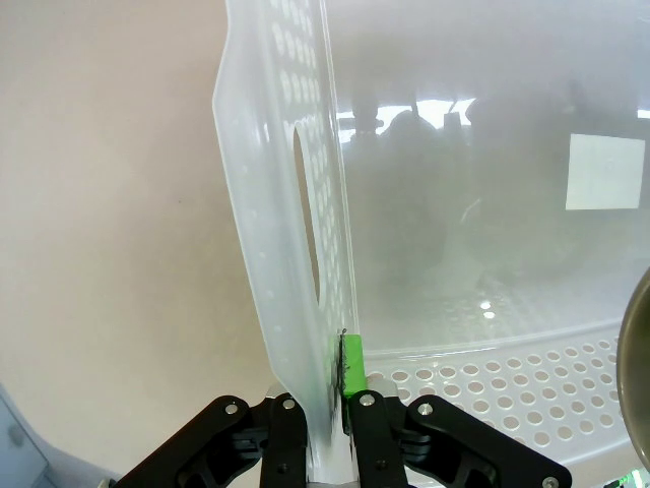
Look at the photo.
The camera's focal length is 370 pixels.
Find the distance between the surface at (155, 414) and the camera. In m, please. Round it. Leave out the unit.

0.25

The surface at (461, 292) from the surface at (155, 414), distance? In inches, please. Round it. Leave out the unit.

10

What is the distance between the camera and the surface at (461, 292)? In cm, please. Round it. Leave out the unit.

18

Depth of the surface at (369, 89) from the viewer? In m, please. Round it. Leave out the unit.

0.15

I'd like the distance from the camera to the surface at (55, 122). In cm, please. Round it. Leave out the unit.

17

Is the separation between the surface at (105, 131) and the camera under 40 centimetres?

yes

